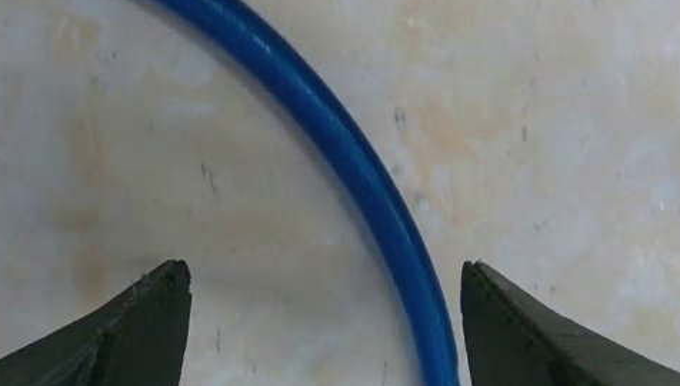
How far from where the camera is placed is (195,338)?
17.1cm

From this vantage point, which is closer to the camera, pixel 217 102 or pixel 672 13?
pixel 217 102

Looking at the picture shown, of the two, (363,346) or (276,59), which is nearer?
(276,59)

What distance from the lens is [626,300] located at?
0.661 ft

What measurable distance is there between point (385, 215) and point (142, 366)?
78 millimetres

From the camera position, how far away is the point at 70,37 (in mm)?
146

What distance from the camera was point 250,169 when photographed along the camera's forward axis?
163mm

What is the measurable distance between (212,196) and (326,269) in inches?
1.51

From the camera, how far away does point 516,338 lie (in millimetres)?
110

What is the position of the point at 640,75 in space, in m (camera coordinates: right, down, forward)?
(0.088, -0.034, 0.182)

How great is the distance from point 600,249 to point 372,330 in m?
0.076

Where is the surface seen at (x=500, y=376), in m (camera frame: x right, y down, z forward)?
(0.031, 0.036, 0.120)

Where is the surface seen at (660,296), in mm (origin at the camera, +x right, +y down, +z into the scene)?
(105, 34, 204)

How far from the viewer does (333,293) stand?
178 millimetres

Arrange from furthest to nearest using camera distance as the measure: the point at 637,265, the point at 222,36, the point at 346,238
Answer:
the point at 637,265 > the point at 346,238 > the point at 222,36

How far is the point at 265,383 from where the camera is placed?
18.0cm

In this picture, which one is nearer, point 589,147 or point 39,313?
point 39,313

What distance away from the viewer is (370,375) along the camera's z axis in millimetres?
187

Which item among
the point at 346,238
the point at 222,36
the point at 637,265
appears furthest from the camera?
the point at 637,265

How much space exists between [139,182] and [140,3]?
44mm

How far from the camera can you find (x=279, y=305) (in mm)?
175

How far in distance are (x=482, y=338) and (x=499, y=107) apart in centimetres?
7.0

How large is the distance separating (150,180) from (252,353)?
0.189ft
